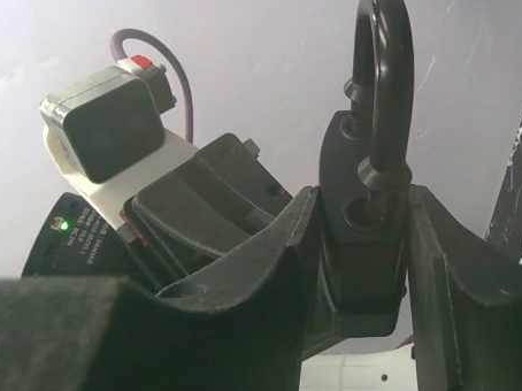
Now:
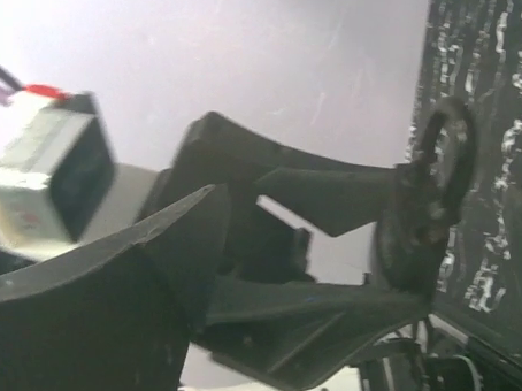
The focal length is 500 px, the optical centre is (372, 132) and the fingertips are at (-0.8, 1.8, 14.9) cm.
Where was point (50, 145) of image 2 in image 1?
[89, 90]
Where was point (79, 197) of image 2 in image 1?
[115, 146]
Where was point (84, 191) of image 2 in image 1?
[123, 144]
